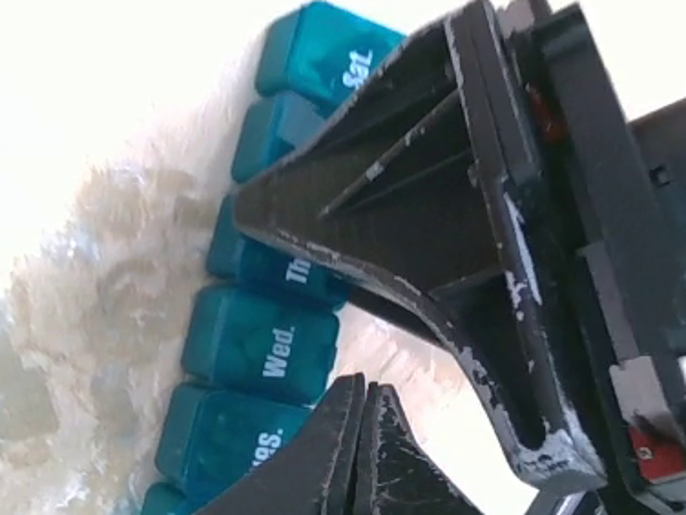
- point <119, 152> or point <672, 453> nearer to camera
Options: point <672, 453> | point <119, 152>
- point <672, 453>
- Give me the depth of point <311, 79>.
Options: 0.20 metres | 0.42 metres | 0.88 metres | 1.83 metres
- 0.20 metres
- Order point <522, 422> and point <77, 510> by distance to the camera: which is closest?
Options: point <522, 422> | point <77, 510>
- point <522, 422>
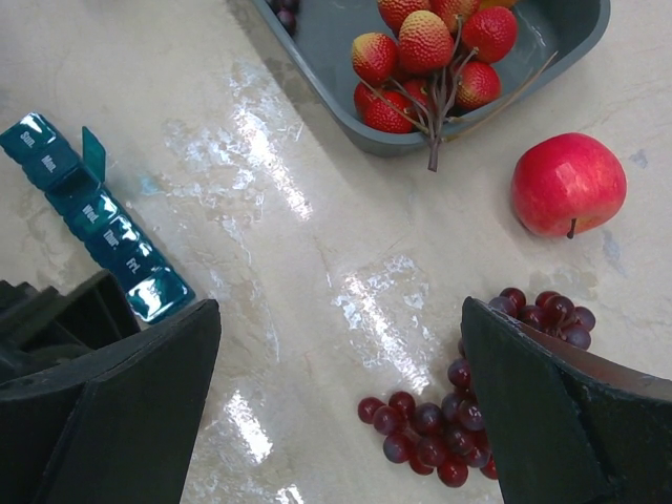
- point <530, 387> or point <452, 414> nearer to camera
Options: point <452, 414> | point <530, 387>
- point <530, 387>
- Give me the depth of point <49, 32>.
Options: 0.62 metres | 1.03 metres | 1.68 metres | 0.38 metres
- 0.38 metres
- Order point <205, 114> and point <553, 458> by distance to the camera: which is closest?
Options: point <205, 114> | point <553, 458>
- point <553, 458>
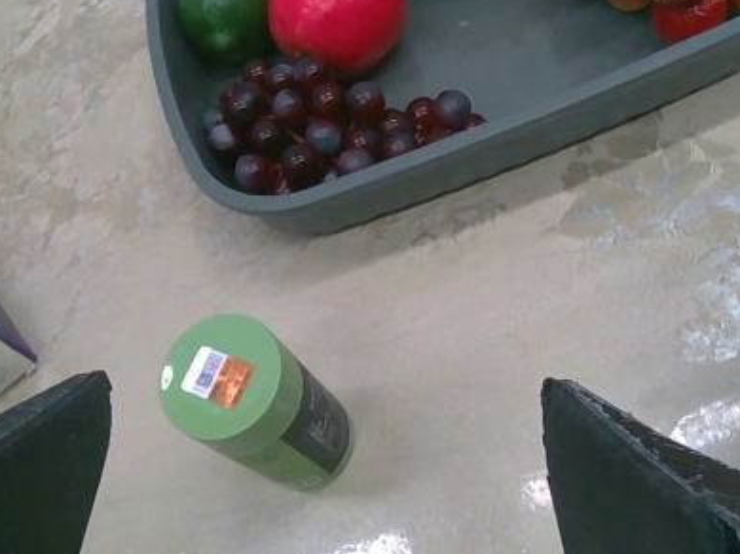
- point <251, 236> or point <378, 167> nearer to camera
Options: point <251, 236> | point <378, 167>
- point <378, 167>
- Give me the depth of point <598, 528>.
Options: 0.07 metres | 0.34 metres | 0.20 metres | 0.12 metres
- 0.12 metres
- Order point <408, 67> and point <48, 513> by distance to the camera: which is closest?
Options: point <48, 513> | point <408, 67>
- point <48, 513>
